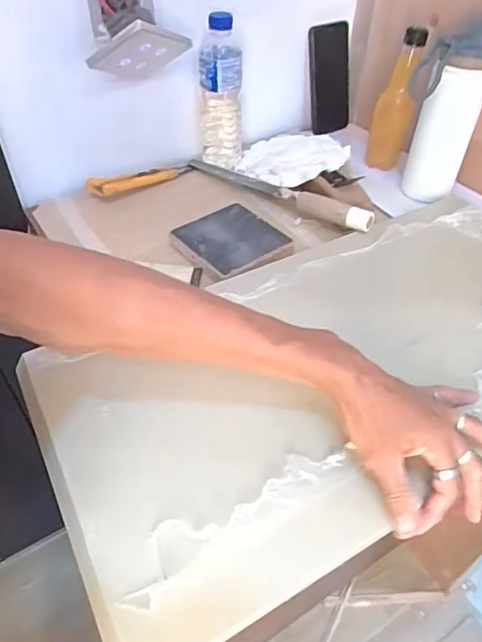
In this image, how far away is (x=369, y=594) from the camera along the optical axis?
4.082 ft

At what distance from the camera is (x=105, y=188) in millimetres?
711

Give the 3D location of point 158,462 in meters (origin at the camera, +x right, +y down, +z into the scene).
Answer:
(-0.069, 0.118, 0.408)

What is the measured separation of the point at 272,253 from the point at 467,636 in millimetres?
1096

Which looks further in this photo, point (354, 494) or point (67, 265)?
point (354, 494)

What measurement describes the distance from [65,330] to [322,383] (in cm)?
18.5

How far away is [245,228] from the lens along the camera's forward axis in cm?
65.0

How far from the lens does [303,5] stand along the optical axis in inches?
31.17

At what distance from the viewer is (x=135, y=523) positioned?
36.6 cm

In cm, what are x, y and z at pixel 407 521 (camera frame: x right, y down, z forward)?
(12.4, 15.0, 36.5)

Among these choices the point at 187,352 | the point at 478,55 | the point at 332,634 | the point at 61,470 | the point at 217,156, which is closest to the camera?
the point at 187,352

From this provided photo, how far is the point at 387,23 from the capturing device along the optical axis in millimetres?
817

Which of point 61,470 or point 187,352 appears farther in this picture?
point 61,470

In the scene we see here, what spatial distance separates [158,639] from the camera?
1.034ft

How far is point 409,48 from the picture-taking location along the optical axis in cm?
68.7

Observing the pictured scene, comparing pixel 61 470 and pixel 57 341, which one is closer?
pixel 57 341

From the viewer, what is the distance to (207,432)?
0.422 meters

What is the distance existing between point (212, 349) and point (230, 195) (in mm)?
452

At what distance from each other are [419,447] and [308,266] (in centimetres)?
27.3

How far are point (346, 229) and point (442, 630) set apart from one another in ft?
3.454

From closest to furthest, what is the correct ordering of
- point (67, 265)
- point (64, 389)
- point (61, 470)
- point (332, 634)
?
point (67, 265) < point (61, 470) < point (64, 389) < point (332, 634)

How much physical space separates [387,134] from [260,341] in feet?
1.883

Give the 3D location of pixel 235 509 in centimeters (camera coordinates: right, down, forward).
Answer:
(-0.4, 13.9, 36.3)
